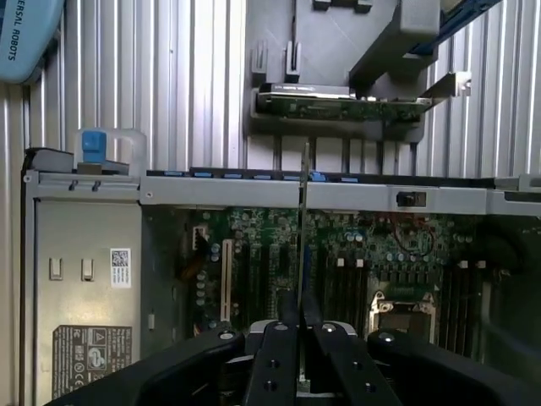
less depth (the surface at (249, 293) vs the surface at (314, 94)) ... the surface at (314, 94)
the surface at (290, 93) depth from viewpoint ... 29.8 cm
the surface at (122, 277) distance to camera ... 21.2 cm
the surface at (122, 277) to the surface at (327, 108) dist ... 23.2 cm
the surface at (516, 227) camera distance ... 32.6 cm
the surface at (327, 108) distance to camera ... 32.1 cm
